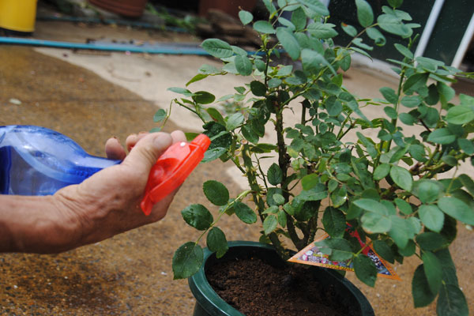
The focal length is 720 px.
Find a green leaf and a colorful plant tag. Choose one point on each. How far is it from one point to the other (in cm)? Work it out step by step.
Green leaf: at (432, 271), depth ≈ 61.7 cm
Colorful plant tag: at (325, 262), depth ≈ 75.9 cm
Difference in the image plane ≈ 7.5 cm
Depth difference = 75.9 − 61.7 = 14.2 cm
Distance = √(difference in the image plane² + depth difference²) = √(7.5² + 14.2²) = 16.1 cm
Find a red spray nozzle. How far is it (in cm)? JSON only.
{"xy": [173, 170], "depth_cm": 69.8}
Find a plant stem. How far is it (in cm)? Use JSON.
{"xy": [260, 200], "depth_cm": 83.5}
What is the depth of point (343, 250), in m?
0.698
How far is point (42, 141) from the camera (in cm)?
79.6
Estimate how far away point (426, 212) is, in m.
0.619
